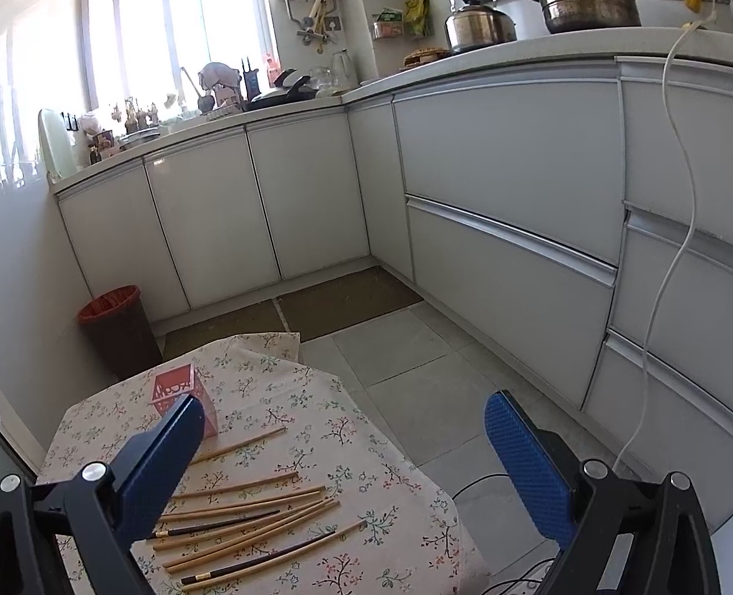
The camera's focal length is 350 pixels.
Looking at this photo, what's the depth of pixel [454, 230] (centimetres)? approx. 89.2 centimetres
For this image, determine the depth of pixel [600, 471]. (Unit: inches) approx. 2.6 inches
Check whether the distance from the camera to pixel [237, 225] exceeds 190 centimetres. nope
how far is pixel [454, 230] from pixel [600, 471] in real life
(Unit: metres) approx. 0.872 metres
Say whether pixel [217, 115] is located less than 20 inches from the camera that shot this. nope
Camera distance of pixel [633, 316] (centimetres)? approx. 44.6 centimetres
